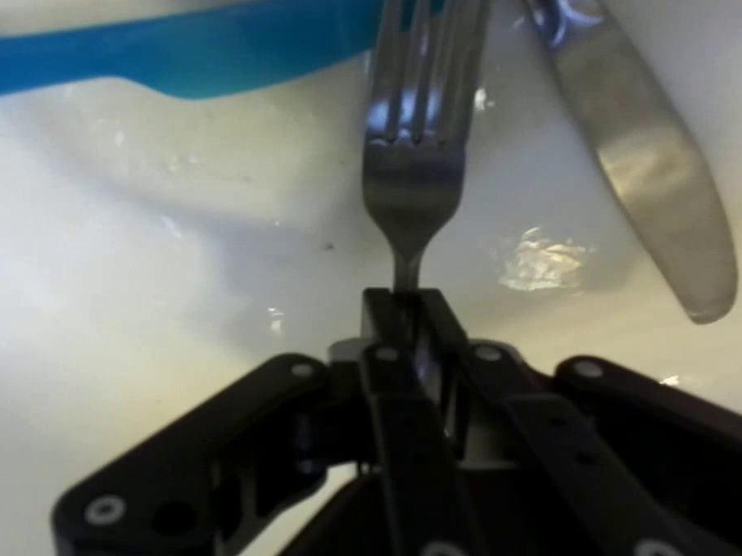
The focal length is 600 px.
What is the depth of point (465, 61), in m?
0.140
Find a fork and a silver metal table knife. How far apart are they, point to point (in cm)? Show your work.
Fork: at (429, 47), depth ≈ 13.9 cm
Silver metal table knife: at (633, 127), depth ≈ 15.6 cm
Gap across the image ≈ 5.9 cm
Depth gap = 15.6 - 13.9 = 1.7 cm
Distance = √(gap across the image² + depth gap²) = √(5.9² + 1.7²) = 6.1 cm
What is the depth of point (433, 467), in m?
0.086
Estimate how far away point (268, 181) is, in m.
0.168
